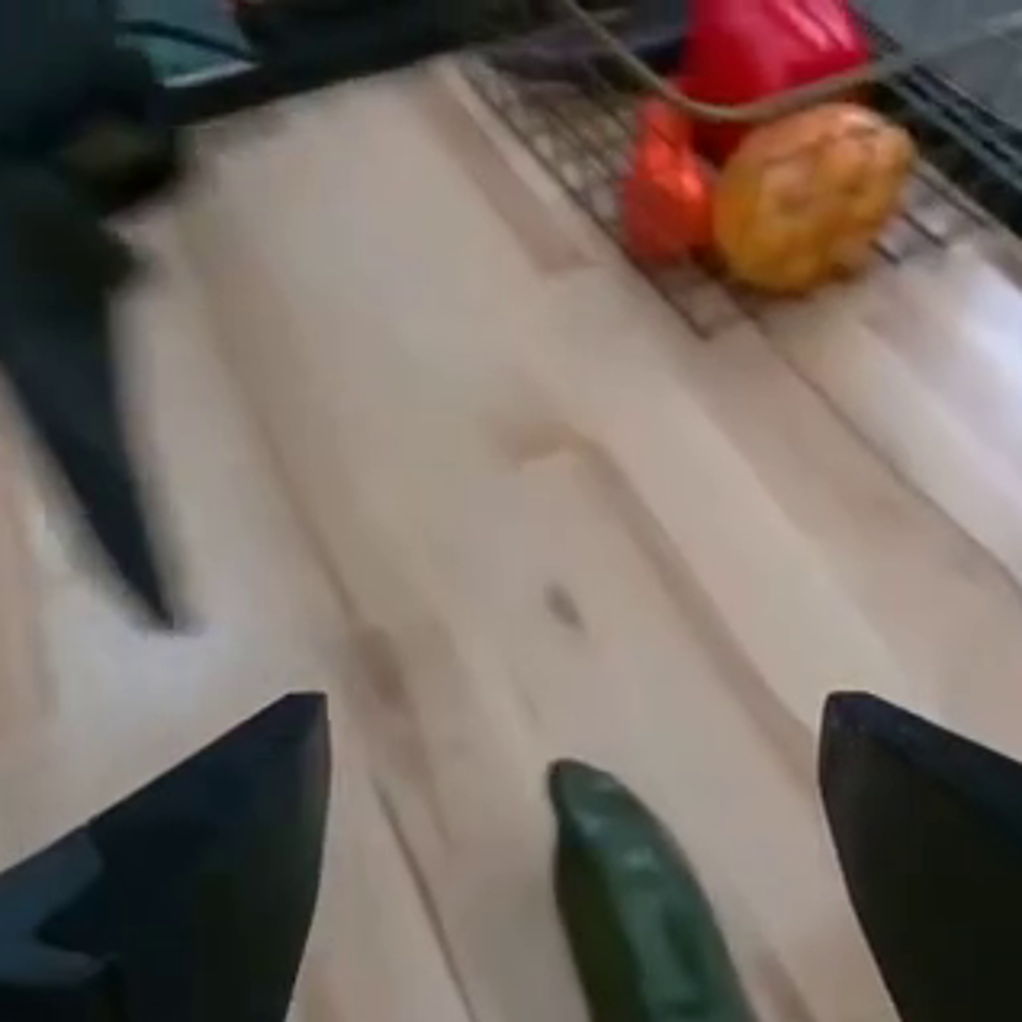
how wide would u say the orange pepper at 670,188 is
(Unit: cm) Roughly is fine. 4cm
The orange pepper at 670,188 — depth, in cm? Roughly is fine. 45cm
